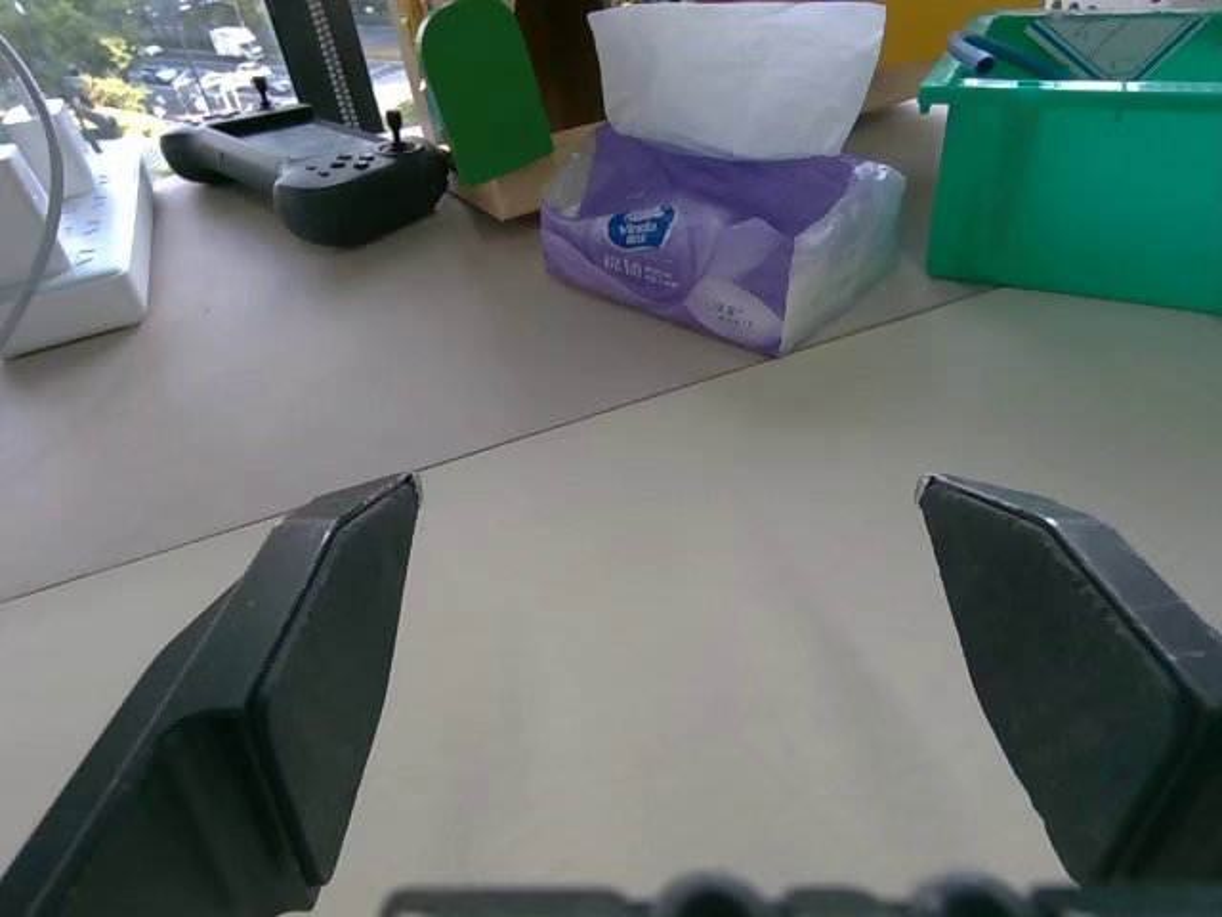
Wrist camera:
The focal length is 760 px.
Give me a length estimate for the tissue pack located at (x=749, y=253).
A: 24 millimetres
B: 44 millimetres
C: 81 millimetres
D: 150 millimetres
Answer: D
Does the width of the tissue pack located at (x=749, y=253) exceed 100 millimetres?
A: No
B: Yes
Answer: A
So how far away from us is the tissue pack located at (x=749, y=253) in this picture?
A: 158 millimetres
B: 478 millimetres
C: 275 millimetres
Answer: C
